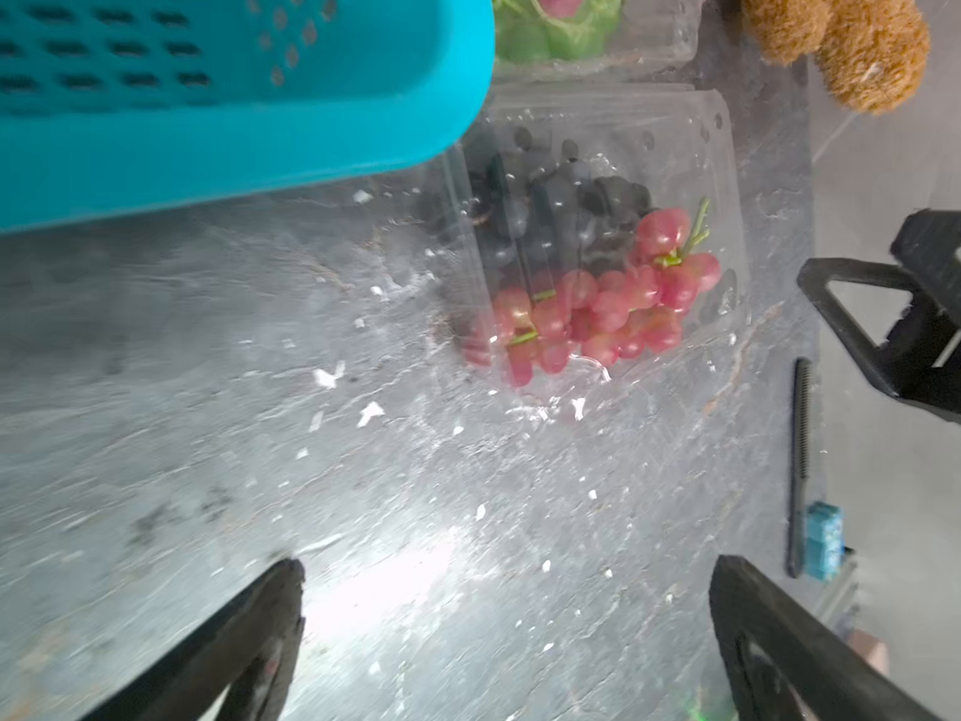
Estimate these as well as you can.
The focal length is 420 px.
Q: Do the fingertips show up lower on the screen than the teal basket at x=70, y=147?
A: Yes.
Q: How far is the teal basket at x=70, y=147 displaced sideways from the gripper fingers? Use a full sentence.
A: The horizontal offset in the image from the tool tip to the teal basket at x=70, y=147 is 64 millimeters to the left.
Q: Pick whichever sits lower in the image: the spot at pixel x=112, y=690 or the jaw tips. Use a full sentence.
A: The spot at pixel x=112, y=690 is lower in the image.
